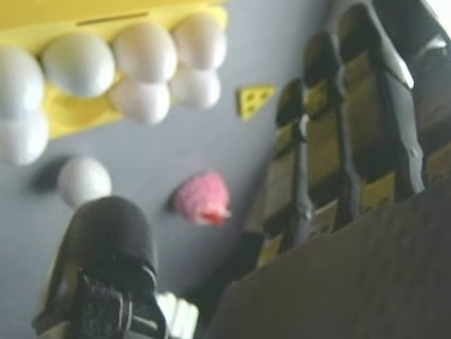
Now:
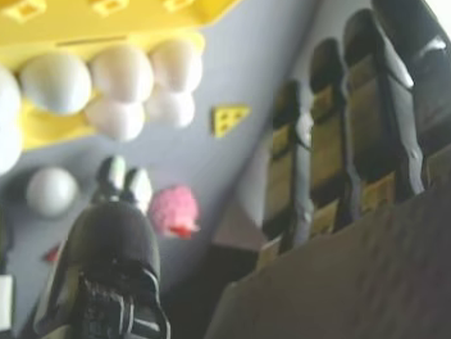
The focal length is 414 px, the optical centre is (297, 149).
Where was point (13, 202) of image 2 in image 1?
[45, 192]
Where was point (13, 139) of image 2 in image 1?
[40, 126]
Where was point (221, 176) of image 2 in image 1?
[249, 160]
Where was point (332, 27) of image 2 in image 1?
out of view
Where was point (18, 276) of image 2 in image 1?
hidden
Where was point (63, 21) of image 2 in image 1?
out of view
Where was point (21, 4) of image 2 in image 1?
out of view
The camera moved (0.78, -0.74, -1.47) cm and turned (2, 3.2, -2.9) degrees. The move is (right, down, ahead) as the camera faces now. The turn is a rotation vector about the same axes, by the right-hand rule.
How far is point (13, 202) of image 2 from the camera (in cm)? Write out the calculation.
Same point in image 1: (45, 192)
Lens distortion: small
Corrected for the turn = (45, 192) rotated by (-2, -3.2, 2.9) degrees = (9, 195)
Shift in y = 195 − 202 = -7 px, too small to triangulate
Depth by eye ≈ 35.7 cm
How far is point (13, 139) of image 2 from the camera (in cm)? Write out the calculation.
Same point in image 1: (40, 126)
Lens distortion: small
Corrected for the turn = (40, 126) rotated by (-2, -3.2, 2.9) degrees = (9, 126)
Shift in y = 126 − 139 = -13 px
Pixels from centre = 126 − 149 = -23 px
Depth = (focal length × move down − pixels from centre × move ahead) / shift = (414 × (-0.74) − (-23) × (-1.47)) / (-13) = (-306.36 − 33.81) / (-13) = -340.17 / (-13) = 26.2 cm
